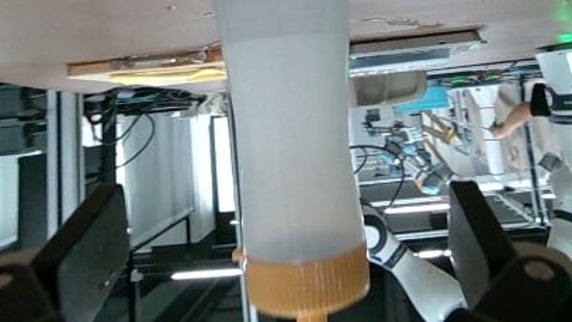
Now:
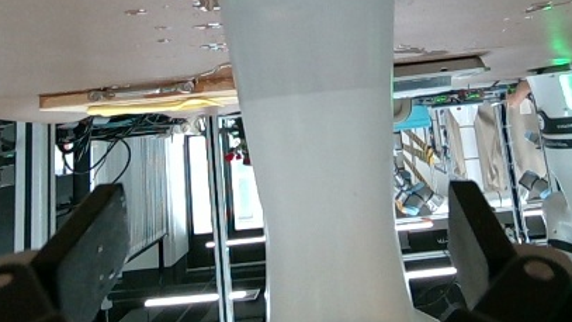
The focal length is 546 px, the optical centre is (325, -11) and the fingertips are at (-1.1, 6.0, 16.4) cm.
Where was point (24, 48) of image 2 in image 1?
[52, 13]
